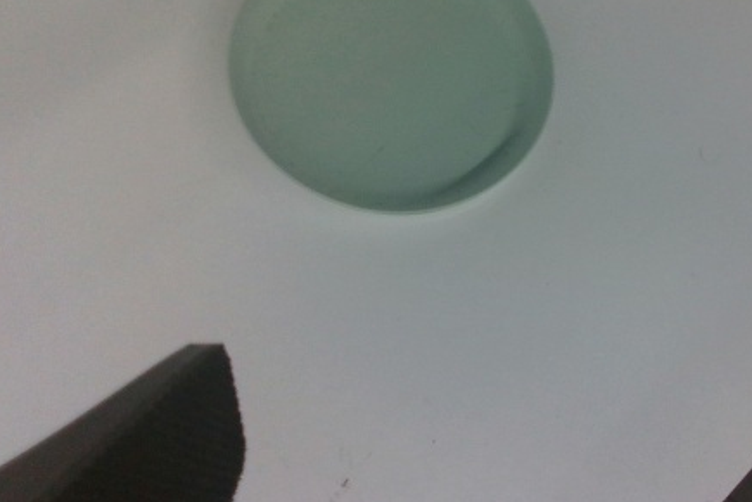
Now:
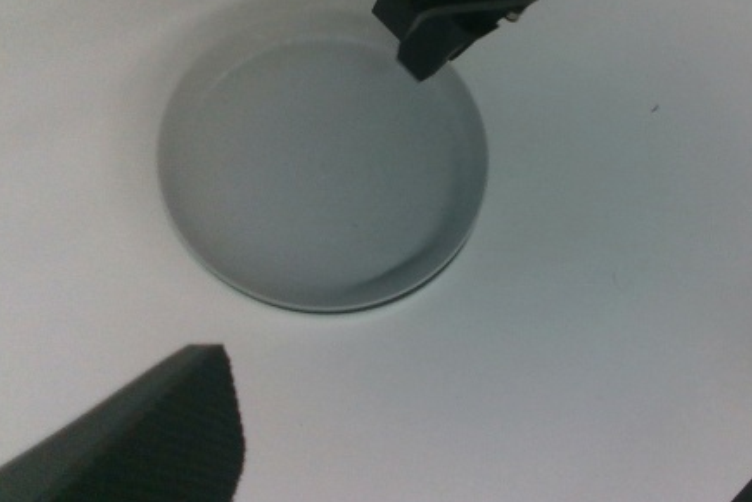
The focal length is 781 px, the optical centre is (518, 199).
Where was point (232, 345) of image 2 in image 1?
[325, 247]
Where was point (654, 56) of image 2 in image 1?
out of view
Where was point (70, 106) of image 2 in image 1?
[140, 26]
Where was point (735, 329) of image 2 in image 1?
out of view
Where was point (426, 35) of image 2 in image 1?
moved
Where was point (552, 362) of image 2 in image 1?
[642, 242]
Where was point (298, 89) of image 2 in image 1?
out of view
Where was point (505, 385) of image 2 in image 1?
[596, 268]
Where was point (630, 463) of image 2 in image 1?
[730, 336]
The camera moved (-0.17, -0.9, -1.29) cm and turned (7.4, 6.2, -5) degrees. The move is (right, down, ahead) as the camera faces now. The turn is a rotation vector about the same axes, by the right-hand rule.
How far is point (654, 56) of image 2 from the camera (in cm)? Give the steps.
Match in image 1: out of view, so can't triangulate
Depth by eye ≈ 60.4 cm
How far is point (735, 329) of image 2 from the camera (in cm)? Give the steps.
Match in image 1: out of view, so can't triangulate
Depth by eye ≈ 52.2 cm
